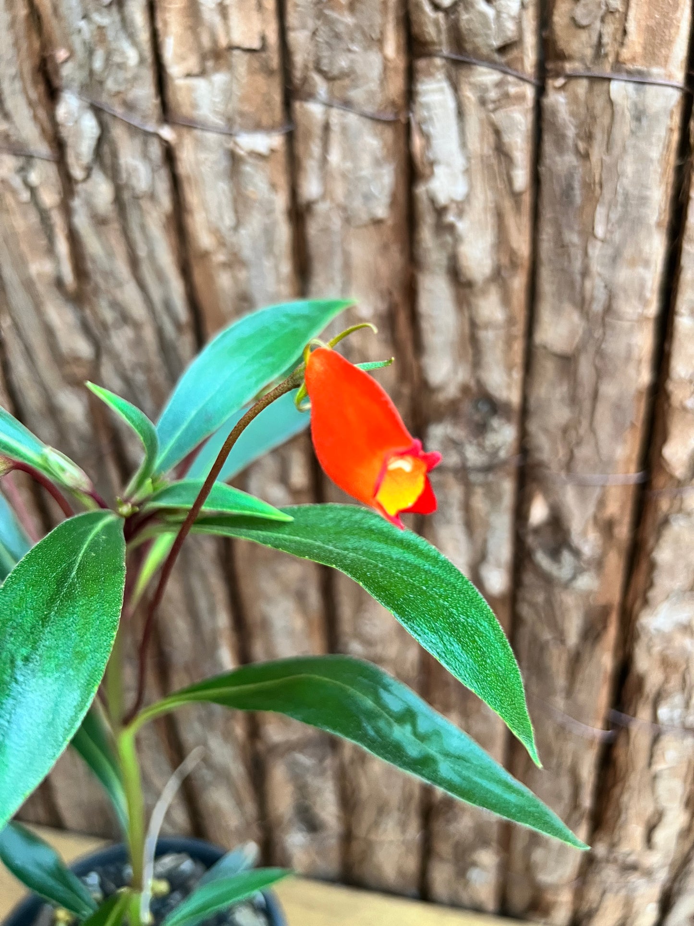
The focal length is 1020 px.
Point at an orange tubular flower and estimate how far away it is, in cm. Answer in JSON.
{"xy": [366, 440], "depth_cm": 16.7}
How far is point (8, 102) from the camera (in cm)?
23.1
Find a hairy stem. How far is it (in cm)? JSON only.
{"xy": [191, 520], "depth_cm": 18.3}
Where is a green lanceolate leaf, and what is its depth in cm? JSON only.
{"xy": [378, 726], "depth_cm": 19.7}
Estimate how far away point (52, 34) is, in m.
0.226
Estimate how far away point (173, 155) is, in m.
0.234
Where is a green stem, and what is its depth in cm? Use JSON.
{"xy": [133, 804], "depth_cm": 22.8}
